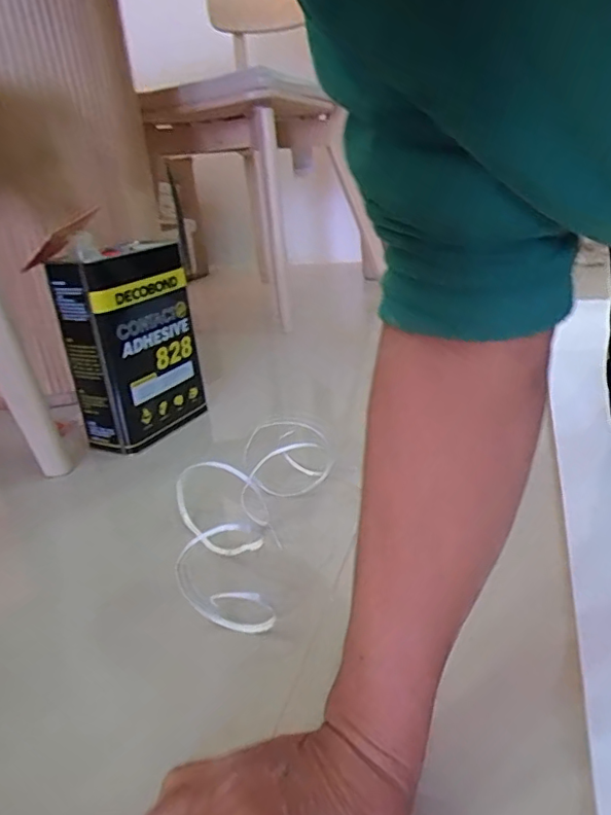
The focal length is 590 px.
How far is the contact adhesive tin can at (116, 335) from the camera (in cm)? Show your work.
Endpoints: (109, 249), (156, 441)
True span: about 25.6 cm
Span in the image = sqrt((156 - 109)^2 + (441 - 249)^2) = 198 px
Distance from the camera = focal length * true span / span in the image = 590 * 25.6 / 198 = 76.3 cm
